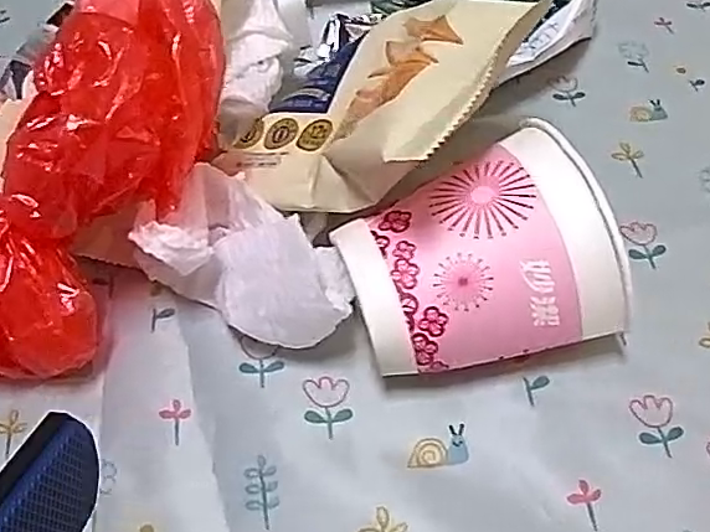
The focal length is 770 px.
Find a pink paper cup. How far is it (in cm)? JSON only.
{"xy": [488, 264], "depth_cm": 23.3}
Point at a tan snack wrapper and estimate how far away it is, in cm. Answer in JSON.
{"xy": [401, 91], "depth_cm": 24.5}
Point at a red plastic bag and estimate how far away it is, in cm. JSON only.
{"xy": [78, 177], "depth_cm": 22.3}
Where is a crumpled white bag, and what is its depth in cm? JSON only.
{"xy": [265, 270], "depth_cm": 25.4}
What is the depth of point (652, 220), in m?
0.297
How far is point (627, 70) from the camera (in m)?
0.368
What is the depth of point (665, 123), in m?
0.339
